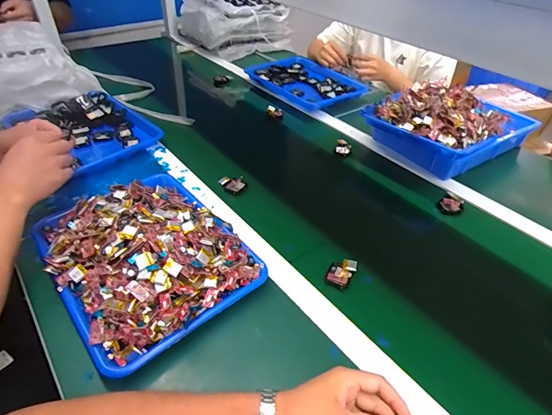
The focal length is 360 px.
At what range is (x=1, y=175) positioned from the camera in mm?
494

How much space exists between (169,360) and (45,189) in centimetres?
31.0

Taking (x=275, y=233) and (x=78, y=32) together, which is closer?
(x=275, y=233)

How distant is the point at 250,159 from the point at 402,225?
2.701 ft

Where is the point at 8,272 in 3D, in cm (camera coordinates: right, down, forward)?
(-36.1, 8.7, 48.0)

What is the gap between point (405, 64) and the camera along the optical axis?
1.089 m

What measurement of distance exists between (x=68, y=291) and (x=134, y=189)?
0.184 metres

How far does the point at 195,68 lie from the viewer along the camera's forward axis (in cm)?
139.3

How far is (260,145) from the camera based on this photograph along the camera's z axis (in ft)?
4.857

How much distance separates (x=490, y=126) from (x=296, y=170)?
3.012 ft

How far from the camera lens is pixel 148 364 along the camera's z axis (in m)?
0.423

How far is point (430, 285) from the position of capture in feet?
2.657

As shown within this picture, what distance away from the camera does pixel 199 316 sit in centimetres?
46.0

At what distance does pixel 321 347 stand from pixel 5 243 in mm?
444

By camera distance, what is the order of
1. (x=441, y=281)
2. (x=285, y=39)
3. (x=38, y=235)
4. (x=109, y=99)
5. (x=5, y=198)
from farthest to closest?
(x=285, y=39)
(x=109, y=99)
(x=441, y=281)
(x=38, y=235)
(x=5, y=198)

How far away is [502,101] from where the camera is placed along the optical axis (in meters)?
2.125

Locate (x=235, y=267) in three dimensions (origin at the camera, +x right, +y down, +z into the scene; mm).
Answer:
(-58, 86, 512)

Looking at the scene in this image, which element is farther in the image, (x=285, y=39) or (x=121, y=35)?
(x=121, y=35)

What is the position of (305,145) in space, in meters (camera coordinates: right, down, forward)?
(0.129, -0.268, 1.551)

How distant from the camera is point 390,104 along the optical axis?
2.500ft

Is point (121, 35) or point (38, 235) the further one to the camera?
point (121, 35)

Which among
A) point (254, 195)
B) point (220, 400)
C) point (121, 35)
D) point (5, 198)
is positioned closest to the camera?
point (220, 400)

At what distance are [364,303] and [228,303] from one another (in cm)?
21.3
